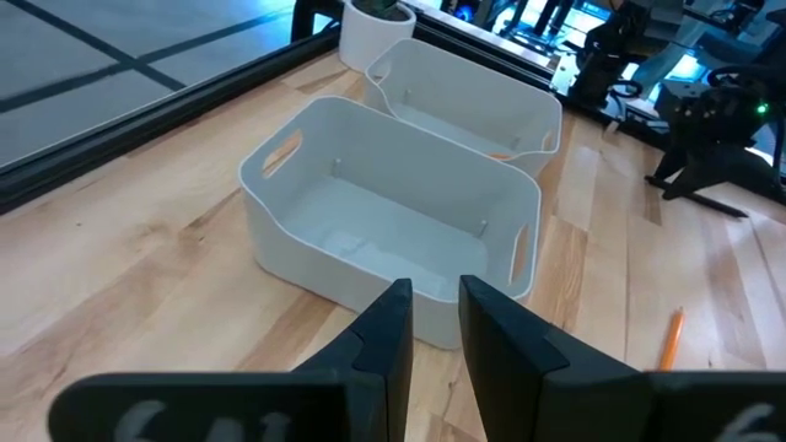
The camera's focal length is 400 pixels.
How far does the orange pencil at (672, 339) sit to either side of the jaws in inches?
9.1 inches right.
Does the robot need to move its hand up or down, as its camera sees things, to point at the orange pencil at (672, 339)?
Down.
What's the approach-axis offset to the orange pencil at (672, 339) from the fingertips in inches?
About 7.7 inches.
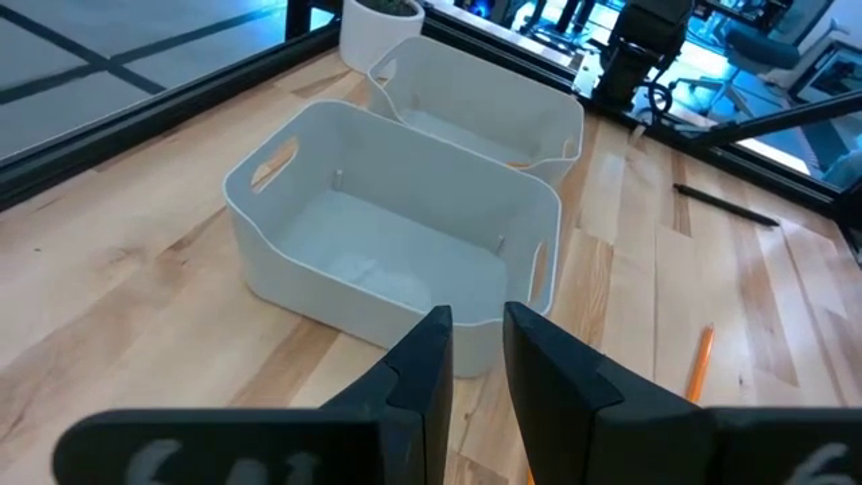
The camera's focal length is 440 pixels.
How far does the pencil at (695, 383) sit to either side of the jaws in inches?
7.5 inches right.
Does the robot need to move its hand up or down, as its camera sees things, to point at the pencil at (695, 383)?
Down.
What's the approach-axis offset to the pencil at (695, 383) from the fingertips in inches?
About 7.2 inches.
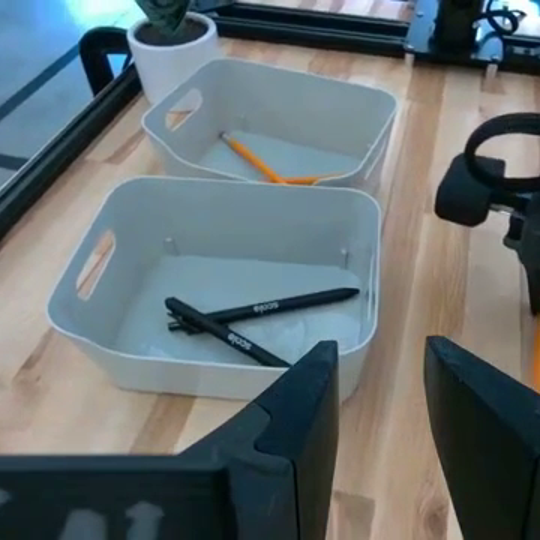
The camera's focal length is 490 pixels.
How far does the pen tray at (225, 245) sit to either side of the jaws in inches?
4.0 inches left.
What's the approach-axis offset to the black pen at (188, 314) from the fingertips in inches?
About 8.8 inches.
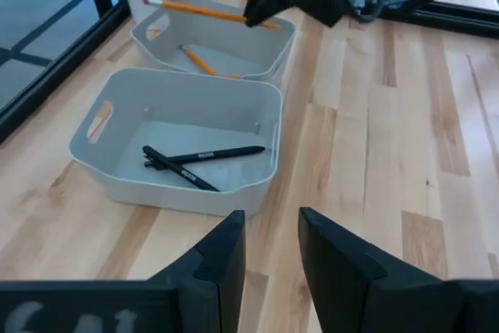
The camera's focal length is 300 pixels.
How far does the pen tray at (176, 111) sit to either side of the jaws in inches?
3.8 inches left.
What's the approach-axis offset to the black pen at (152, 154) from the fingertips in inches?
About 9.3 inches.
